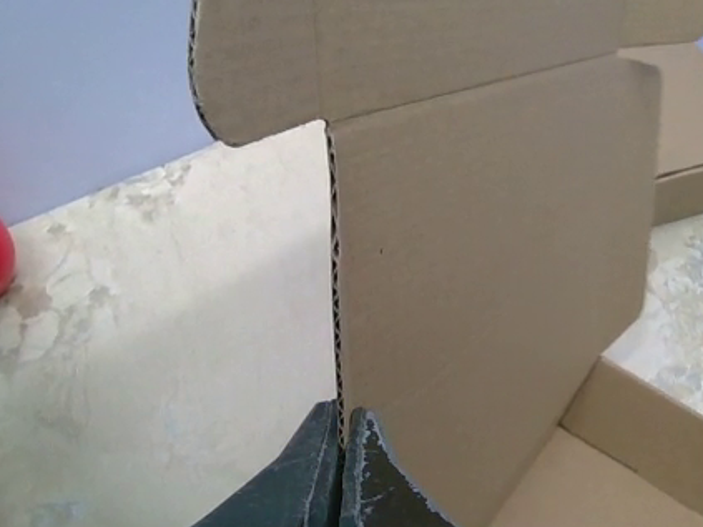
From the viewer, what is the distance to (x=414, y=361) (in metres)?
0.182

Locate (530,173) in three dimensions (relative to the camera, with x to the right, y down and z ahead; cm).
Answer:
(6.3, -3.1, 22.8)

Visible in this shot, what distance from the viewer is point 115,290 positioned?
492 millimetres

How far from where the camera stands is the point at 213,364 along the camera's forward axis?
452mm

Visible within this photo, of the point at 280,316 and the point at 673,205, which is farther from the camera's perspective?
the point at 673,205

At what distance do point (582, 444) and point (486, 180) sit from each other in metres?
0.274

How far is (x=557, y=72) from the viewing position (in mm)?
231

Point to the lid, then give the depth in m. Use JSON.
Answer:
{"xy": [489, 278], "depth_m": 0.216}

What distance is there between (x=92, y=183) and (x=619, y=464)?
0.461 meters

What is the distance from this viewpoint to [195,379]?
443 millimetres

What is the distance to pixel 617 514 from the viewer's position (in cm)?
37.7

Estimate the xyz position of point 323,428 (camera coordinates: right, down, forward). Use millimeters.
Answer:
(-5, 32, 124)

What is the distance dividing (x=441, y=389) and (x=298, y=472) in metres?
0.109

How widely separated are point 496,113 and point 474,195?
26mm

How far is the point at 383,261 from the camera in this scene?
6.30 inches

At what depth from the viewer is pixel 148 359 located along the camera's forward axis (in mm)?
452

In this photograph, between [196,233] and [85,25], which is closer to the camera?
[85,25]
